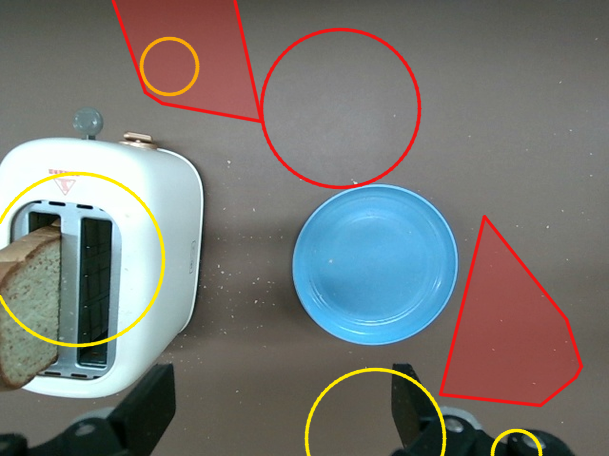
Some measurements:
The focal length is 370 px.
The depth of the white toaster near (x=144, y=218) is 29.6cm.
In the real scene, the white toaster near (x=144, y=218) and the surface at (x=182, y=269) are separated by 10.2cm, point to point.
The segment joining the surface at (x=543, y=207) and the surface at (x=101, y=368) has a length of 51.9cm.
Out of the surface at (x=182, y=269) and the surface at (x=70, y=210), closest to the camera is the surface at (x=70, y=210).
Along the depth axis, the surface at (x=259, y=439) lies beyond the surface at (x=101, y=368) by 18.8cm.
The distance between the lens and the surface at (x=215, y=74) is 43.0cm.
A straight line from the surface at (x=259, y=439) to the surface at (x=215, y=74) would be 47.7cm long.
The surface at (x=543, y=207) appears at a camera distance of 46.2cm.
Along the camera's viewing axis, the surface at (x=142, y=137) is 39.7cm out.
